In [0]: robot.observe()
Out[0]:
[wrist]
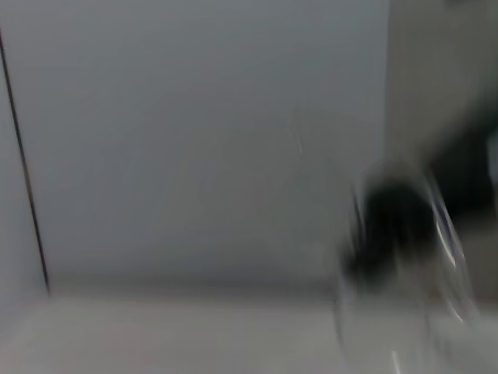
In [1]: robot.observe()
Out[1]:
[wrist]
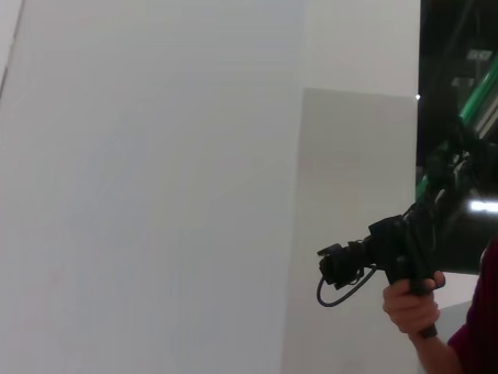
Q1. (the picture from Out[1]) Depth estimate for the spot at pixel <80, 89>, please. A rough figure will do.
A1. ~912 millimeters

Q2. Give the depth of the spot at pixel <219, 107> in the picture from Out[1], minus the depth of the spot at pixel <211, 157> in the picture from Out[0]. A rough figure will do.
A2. 177 millimeters

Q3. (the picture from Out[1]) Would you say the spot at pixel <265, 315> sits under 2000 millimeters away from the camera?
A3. yes

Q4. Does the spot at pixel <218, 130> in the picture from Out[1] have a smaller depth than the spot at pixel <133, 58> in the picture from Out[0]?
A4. no

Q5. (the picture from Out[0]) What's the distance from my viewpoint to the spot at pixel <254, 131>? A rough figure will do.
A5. ~729 millimeters

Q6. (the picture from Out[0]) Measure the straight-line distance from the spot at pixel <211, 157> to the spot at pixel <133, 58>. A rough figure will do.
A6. ~131 millimeters

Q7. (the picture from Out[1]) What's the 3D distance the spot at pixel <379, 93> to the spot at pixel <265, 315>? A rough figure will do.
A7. ~1485 millimeters

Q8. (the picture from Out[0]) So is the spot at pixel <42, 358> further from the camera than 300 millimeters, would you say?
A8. yes

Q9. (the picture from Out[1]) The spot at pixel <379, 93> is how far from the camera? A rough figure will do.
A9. ~2177 millimeters

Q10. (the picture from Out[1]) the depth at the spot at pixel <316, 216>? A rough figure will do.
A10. ~2024 millimeters

